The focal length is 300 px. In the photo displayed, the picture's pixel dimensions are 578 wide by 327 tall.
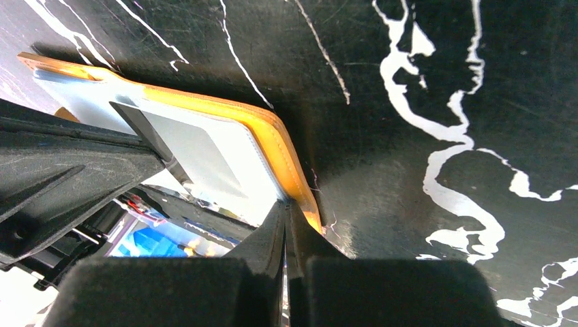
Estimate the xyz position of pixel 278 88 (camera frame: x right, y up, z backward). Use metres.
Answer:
(-0.003, 0.023, -0.086)

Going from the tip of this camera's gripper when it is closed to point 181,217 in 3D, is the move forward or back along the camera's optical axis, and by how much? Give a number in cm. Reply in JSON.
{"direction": "forward", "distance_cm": 25.4}

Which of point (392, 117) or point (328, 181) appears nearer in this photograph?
point (392, 117)

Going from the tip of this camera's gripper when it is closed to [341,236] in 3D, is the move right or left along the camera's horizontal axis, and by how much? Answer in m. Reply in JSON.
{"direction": "right", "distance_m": 0.031}

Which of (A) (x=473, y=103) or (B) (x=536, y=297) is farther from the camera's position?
(B) (x=536, y=297)

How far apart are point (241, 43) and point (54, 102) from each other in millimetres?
209

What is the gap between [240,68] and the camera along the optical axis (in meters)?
0.086

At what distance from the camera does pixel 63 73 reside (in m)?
0.137

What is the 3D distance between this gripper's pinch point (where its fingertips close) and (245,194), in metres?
0.023

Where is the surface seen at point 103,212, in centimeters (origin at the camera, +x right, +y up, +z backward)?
(-26.9, -6.7, -42.2)

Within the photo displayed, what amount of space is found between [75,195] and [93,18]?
0.089m

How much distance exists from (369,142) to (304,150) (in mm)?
28

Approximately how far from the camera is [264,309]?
0.052m

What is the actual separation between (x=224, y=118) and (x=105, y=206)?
41.7cm

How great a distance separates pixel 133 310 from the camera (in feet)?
0.098

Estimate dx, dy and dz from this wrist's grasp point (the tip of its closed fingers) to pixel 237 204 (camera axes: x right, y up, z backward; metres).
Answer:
(-0.029, -0.004, -0.029)

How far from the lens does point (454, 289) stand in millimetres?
31

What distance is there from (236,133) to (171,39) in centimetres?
3.5

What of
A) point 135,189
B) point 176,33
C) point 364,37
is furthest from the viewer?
point 135,189

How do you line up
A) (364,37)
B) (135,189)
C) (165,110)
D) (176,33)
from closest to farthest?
(364,37) → (176,33) → (165,110) → (135,189)

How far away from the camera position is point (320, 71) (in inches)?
2.89

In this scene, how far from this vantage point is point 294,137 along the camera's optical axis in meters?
0.104

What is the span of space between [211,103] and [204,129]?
1.4 centimetres

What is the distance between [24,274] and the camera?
347mm

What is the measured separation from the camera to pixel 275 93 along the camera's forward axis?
89 mm

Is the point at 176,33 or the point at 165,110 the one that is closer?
the point at 176,33

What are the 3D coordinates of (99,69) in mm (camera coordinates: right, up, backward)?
(-80, 41, -123)
